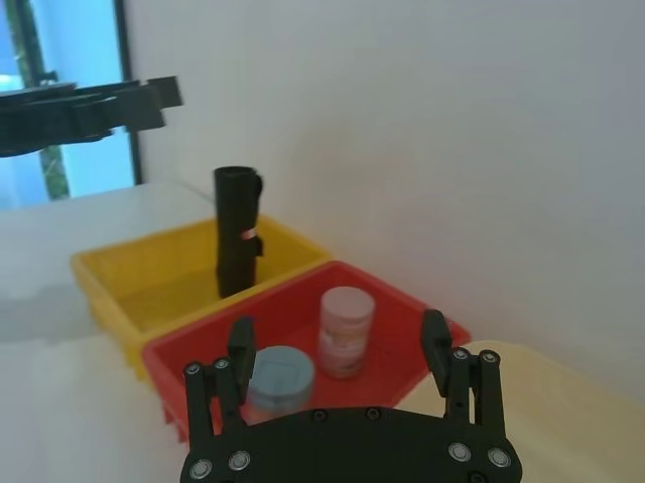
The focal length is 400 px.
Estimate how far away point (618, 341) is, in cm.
36.0
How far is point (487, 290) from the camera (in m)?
0.434
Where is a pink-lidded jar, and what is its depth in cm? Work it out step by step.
Position in the image: (346, 306)
Opposite edges: (343, 378), (348, 287)
Size in the image = √((348 − 343)² + (378 − 287)²) = 91 px
True size ≈ 8.7 cm
Distance = focal length × true size ÷ size in the image = 400 × 8.7 ÷ 91 = 38.2 cm
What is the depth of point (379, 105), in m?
0.457
